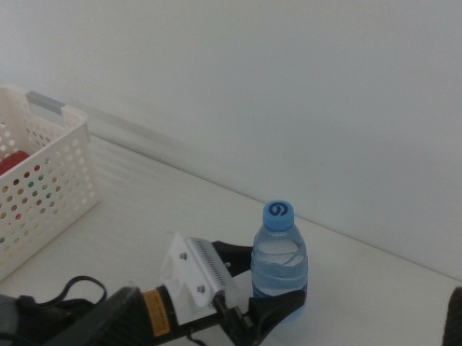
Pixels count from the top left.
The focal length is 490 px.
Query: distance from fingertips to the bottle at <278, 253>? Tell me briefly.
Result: The bottle at <278, 253> lies roughly 14.8 inches from the fingertips.
